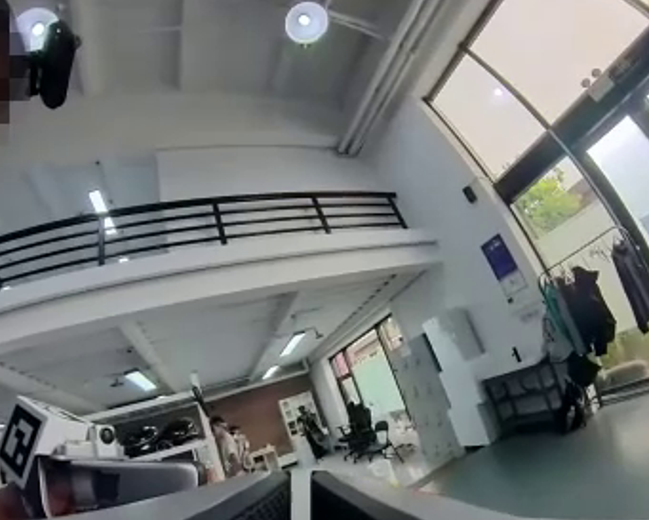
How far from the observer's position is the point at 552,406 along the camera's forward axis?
2.213 metres

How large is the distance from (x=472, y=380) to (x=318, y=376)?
3.124 meters

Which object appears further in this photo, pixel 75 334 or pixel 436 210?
pixel 436 210

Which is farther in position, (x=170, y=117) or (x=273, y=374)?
(x=273, y=374)

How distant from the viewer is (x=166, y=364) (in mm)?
4096

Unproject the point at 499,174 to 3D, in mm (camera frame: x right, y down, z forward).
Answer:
(2094, -1103, 3279)

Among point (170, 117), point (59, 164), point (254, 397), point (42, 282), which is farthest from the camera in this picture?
point (254, 397)

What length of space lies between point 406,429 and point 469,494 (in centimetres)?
296.5

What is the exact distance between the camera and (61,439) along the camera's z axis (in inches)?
6.10

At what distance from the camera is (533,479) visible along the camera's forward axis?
4.806 feet

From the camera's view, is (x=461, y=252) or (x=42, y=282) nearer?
(x=42, y=282)

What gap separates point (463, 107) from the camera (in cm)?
360.0

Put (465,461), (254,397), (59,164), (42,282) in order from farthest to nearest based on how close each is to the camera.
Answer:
(254,397)
(59,164)
(465,461)
(42,282)

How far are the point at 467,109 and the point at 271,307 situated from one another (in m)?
3.719

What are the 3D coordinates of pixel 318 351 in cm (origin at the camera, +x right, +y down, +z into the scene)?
(-9.8, 176.7, 537.0)

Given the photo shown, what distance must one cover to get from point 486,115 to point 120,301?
4487mm

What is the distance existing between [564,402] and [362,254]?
264.3cm

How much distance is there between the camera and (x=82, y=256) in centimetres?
267.4

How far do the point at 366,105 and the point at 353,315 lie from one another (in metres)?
3.495

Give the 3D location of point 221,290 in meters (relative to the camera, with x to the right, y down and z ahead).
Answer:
(-0.943, 0.257, 2.528)

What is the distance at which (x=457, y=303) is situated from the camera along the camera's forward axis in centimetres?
358.1

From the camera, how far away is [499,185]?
10.580 feet

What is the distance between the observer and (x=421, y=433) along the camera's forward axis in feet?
11.600
